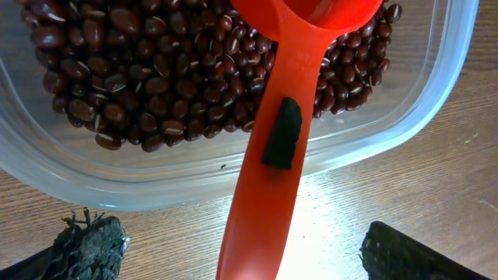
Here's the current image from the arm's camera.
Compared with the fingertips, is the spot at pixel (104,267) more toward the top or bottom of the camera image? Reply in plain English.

The spot at pixel (104,267) is nearer the bottom of the camera image than the fingertips.

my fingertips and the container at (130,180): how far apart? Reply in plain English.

4.6 centimeters from the fingertips.

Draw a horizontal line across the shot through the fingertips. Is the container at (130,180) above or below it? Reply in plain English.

In the shot, the container at (130,180) is above the fingertips.

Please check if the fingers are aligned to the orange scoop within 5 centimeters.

no

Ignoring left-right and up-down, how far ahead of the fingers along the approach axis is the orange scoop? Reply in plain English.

Around 0.5 centimeters to go.

